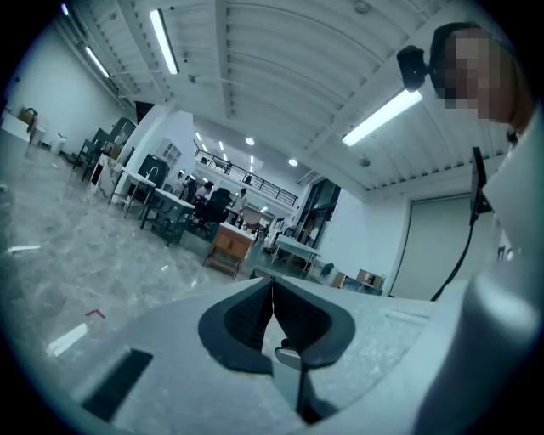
The depth of the point at (x=353, y=171) is 2.5 m.
Looking through the camera, the point at (x=184, y=244) is about 2.2 m away.
Seen from the camera, the point at (x=155, y=219) lies at a depth of 2.0 m.
Subtracting the depth of the point at (x=293, y=143) from that of the point at (x=324, y=189) gives 2.6 m.
Of the point at (x=195, y=285) and the point at (x=246, y=124), the more distant from the viewpoint is the point at (x=246, y=124).
The vector from the point at (x=293, y=143) to the point at (x=155, y=219) has a length of 3.3 m.
